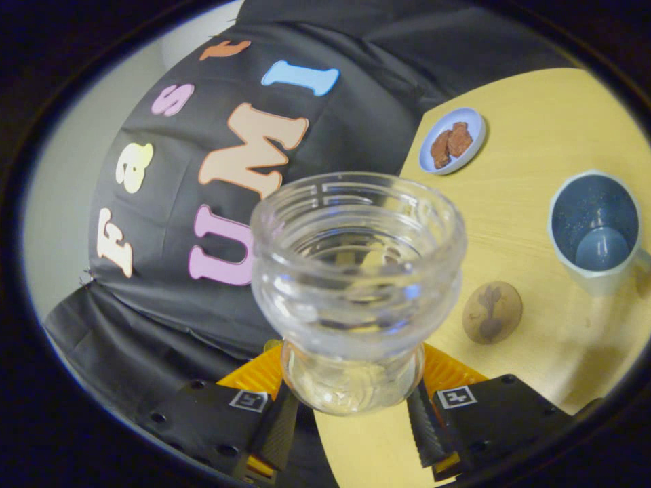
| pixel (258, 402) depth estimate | 62 mm |
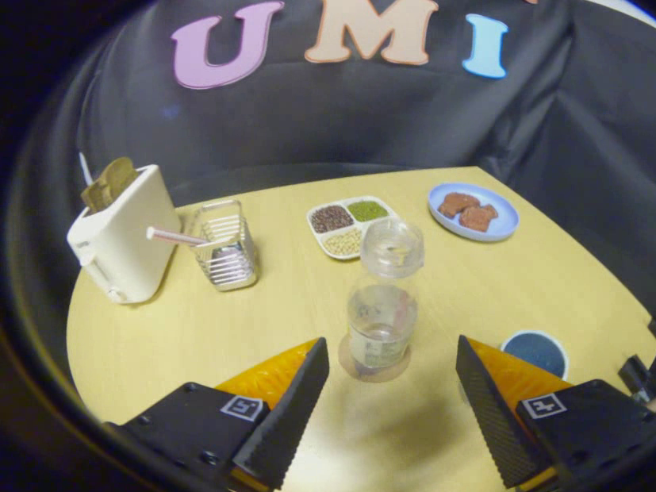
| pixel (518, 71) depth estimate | 503 mm |
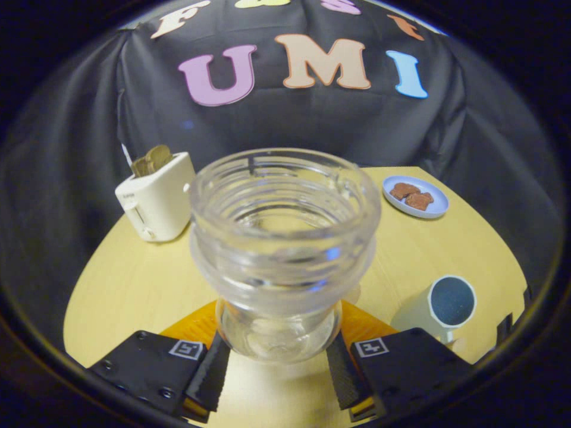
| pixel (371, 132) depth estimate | 657 mm |
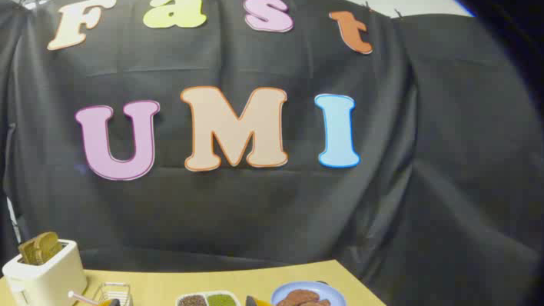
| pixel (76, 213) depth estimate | 637 mm |
